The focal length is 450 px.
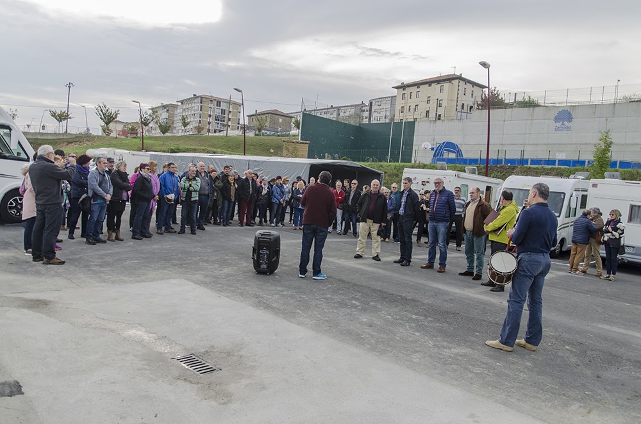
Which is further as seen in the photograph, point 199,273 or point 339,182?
point 339,182

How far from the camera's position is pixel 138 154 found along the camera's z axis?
3169cm

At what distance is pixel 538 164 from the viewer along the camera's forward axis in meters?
40.7

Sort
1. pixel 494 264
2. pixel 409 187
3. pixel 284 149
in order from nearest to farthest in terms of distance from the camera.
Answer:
pixel 494 264 < pixel 409 187 < pixel 284 149

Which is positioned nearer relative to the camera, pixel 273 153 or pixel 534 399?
pixel 534 399

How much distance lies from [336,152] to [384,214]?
45287 mm

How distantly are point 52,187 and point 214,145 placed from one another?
6655cm

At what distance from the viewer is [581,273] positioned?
12.3 meters

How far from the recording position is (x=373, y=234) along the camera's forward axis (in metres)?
11.4

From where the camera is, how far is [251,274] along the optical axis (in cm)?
827

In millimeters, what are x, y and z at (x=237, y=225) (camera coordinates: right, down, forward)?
(-2877, 478, 15695)

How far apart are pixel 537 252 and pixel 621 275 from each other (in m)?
9.76

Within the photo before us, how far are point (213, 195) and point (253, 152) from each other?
5462cm

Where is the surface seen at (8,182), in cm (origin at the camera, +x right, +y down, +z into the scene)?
(-793, -74, 1150)

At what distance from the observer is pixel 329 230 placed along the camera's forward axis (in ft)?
55.1

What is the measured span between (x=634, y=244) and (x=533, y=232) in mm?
10483

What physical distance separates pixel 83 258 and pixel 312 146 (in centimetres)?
4582

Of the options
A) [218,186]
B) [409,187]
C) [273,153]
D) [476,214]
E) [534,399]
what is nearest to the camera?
[534,399]

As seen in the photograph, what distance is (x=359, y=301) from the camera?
23.1ft

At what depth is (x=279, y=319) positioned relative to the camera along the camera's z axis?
576cm

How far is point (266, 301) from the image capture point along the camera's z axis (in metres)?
6.59

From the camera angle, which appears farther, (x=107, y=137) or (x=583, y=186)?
(x=107, y=137)

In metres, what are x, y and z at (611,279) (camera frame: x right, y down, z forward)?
(7.50, 1.74, 11.68)
